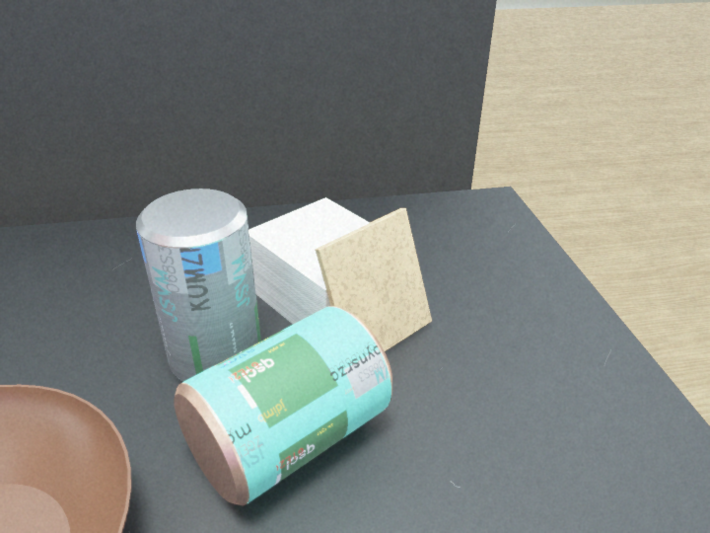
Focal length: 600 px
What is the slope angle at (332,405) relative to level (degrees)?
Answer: 64°.
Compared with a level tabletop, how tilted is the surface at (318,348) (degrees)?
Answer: 14°.
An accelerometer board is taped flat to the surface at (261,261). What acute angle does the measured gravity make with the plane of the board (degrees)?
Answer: 0°.
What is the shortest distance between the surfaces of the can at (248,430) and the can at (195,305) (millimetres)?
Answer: 24 mm.
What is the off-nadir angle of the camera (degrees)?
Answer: 55°.
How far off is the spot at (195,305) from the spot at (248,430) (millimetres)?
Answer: 96 mm.
